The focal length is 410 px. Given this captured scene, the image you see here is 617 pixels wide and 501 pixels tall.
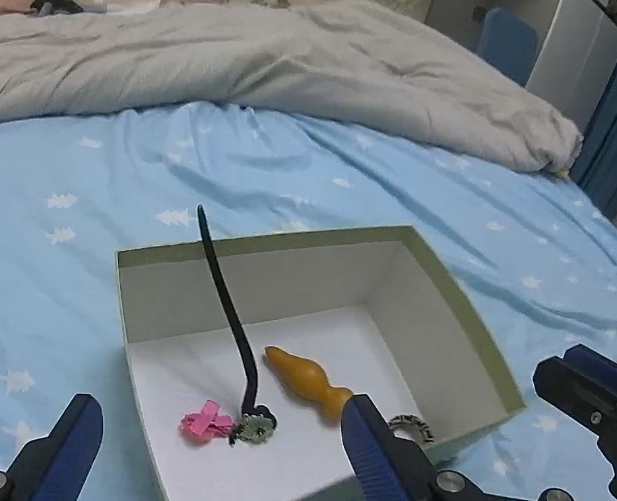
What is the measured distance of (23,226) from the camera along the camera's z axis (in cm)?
35.3

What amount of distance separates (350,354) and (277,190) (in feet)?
0.749

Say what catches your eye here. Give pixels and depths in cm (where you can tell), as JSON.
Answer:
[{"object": "grey duvet", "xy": [217, 60], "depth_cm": 60.6}, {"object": "open white box", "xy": [441, 275], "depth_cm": 32.1}, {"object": "pink hat clip", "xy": [204, 424], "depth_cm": 26.5}, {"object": "black-and-white woven bangle", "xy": [413, 430]}, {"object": "black-strapped watch", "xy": [229, 321]}, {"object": "orange gourd pendant", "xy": [306, 380], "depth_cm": 30.8}]

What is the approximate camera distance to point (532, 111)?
931 mm

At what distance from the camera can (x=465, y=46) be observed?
180.2 centimetres

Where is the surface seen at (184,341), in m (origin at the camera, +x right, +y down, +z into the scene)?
(-0.101, 0.075, 0.317)

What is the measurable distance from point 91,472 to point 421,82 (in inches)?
40.53

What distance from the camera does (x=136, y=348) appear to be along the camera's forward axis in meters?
0.298

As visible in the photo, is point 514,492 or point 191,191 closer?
point 514,492

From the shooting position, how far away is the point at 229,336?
335mm

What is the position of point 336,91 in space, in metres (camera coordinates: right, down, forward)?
(0.057, -0.275, 0.671)

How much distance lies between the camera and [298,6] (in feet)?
3.931

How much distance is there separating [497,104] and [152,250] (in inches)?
38.14

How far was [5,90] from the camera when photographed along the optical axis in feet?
1.520

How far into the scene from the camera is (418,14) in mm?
1674

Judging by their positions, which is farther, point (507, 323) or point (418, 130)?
point (418, 130)

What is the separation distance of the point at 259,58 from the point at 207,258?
0.501 m

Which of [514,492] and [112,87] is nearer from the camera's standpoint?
[514,492]
